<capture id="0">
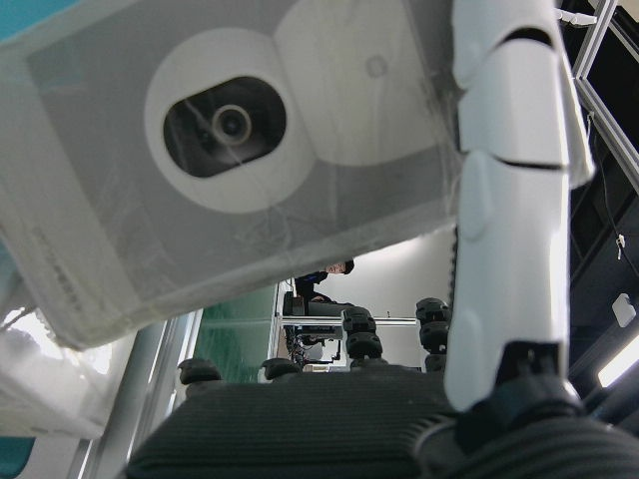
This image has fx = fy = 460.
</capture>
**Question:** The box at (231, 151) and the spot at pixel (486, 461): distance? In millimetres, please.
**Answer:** about 99 millimetres

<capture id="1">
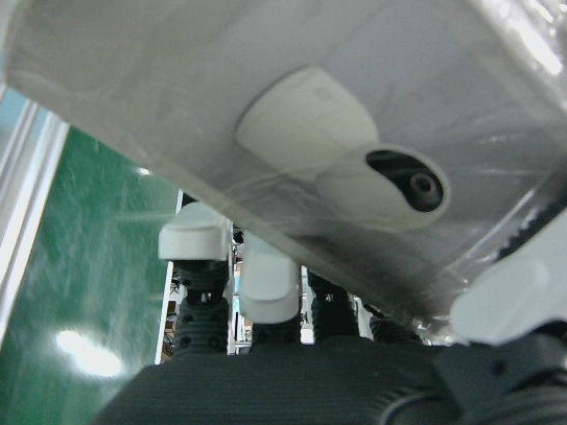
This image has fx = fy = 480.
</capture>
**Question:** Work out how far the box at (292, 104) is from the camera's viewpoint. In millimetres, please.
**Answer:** about 92 millimetres

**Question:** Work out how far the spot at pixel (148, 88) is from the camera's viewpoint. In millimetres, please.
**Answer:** about 95 millimetres

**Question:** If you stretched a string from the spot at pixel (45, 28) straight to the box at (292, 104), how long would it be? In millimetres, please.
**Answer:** about 48 millimetres

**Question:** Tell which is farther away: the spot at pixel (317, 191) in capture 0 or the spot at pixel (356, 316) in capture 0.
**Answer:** the spot at pixel (356, 316) in capture 0

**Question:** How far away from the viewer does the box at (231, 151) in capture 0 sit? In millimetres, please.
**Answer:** about 131 millimetres

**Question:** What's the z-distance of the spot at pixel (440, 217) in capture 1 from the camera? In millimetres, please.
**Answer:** about 103 millimetres

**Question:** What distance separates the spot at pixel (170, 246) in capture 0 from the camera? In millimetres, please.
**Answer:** about 145 millimetres

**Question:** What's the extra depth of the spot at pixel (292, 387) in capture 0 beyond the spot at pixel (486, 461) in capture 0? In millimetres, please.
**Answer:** about 25 millimetres

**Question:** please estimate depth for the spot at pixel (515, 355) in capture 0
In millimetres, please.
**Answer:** about 76 millimetres

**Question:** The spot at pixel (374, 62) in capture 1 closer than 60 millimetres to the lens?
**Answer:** no

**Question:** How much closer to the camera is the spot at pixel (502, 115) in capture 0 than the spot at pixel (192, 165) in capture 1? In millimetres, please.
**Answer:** 25 millimetres

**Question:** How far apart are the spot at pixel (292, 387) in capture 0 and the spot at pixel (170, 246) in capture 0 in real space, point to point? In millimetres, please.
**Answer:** about 72 millimetres

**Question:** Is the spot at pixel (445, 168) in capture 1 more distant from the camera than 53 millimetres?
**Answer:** yes

